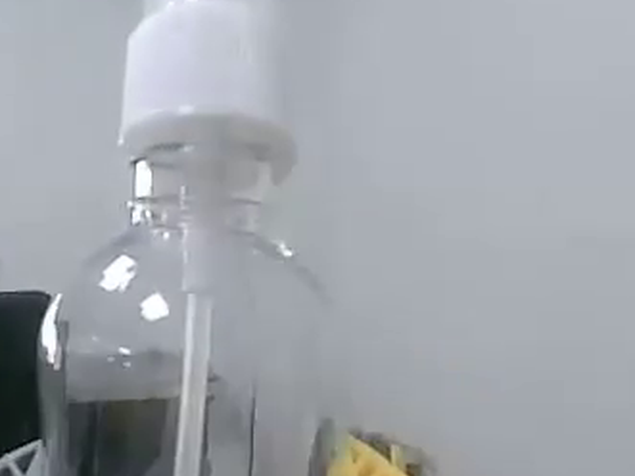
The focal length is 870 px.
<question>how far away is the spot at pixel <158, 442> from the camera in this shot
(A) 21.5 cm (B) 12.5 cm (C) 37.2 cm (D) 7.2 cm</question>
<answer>(B) 12.5 cm</answer>
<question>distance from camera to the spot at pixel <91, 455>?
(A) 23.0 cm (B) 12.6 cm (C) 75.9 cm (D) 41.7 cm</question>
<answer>(B) 12.6 cm</answer>
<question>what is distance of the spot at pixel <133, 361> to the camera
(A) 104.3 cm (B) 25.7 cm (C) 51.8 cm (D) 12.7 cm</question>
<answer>(D) 12.7 cm</answer>
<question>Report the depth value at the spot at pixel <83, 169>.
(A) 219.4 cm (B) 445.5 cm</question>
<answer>(A) 219.4 cm</answer>
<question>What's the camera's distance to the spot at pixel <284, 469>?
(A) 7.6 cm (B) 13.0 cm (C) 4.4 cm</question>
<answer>(B) 13.0 cm</answer>
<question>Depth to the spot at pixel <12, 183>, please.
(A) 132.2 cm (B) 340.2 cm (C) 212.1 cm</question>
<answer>(C) 212.1 cm</answer>
